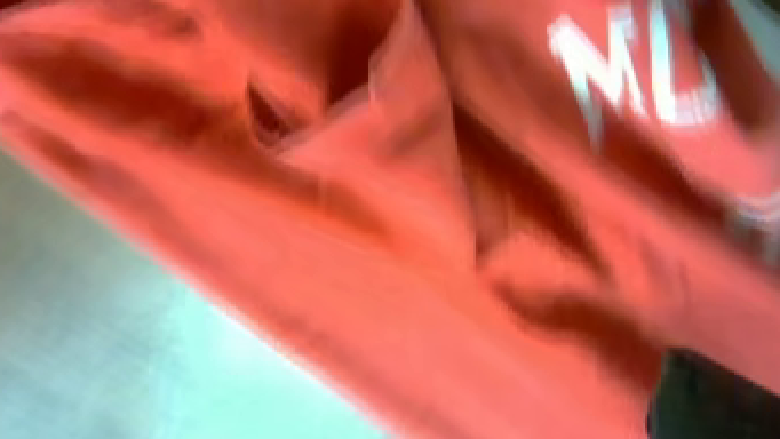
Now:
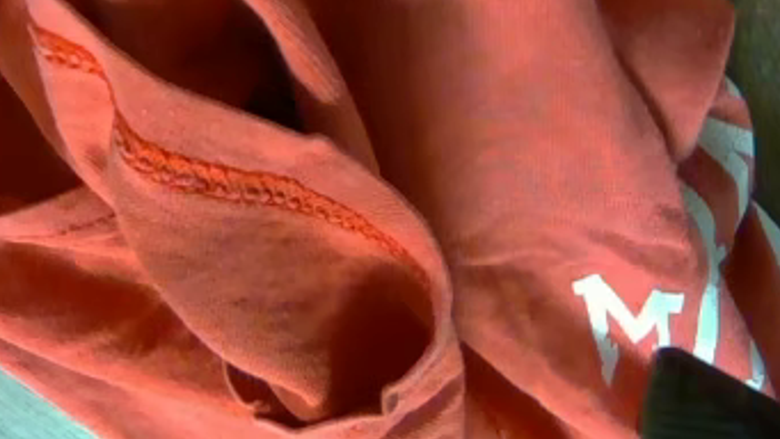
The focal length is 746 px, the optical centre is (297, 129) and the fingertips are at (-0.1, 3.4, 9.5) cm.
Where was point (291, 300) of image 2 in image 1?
[288, 9]
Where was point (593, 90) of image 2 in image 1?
out of view
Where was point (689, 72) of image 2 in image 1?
out of view
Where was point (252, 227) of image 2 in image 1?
out of view
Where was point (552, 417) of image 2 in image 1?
[550, 186]
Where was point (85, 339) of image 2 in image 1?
[137, 127]
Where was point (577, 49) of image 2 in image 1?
out of view
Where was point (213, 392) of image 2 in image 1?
[248, 176]
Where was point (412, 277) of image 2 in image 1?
out of view
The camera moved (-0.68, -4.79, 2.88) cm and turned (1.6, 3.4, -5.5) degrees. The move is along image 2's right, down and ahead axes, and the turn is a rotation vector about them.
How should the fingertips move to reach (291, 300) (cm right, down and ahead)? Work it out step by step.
Same point in image 1: (288, 9)
Lens distortion: small
Corrected for the turn = (288, 9) rotated by (-1.6, -3.4, 5.5) degrees = (254, 28)
Shift in y = 28 - 300 = -272 px
Pixels from centre = 28 - 129 = -101 px
Depth = (focal length * move down - pixels from centre * move ahead) / shift = (746 * (-4.79) - (-101) * 2.88) / (-272) = (-3573.34 - (-290.88)) / (-272) = -3282.46 / (-272) = 12.1 cm
Right of the camera = (x - centre x) * depth / focal length = (291 - 297) * 12.1 / 746 = -0.1 cm
Down from the camera = (y - centre y) * depth / focal length = (300 - 129) * 12.1 / 746 = 2.8 cm
Offset = (right, down, depth) - fingertips = (-0.1, 2.8, 12.1) - (-0.1, 3.4, 9.5) = (0.0, -0.6, 2.6) cm
If I closed now, would that point be between the fingertips? no
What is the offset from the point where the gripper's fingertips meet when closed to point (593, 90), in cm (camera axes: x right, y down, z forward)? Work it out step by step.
Same point in image 1: out of view, so can't triangulate
Depth ~ 11.4 cm
Right of the camera = (x - centre x) * depth / focal length = (593 - 297) * 11.4 / 746 = 4.5 cm
Down from the camera = (y - centre y) * depth / focal length = (90 - 129) * 11.4 / 746 = -0.6 cm
Offset = (right, down, depth) - fingertips = (4.5, -0.6, 11.4) - (-0.1, 3.4, 9.5) = (4.6, -4.0, 1.9) cm
If I closed now, would that point be between the fingertips? no
